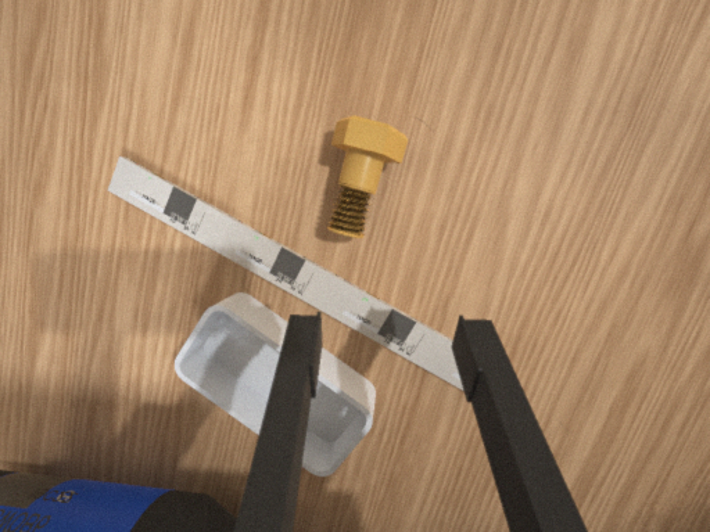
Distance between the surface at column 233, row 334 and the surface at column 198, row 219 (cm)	6
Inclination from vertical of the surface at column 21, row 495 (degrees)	1
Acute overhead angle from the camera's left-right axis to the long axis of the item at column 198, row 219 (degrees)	28
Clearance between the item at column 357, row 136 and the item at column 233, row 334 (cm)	5
